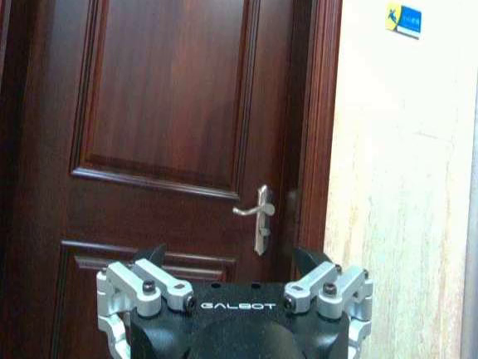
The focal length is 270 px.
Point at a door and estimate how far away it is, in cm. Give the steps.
Position in the image: (171, 126)
Edge pixels: (20, 153), (286, 164)
Size in the image = √((286 − 20)² + (164 − 153)²) = 266 px
Real size ≈ 66.0 cm
Distance from the camera = focal length × real size / size in the image = 270 × 66.0 / 266 = 67.0 cm
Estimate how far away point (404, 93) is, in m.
0.75
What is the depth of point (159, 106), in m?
0.69
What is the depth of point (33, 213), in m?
0.62
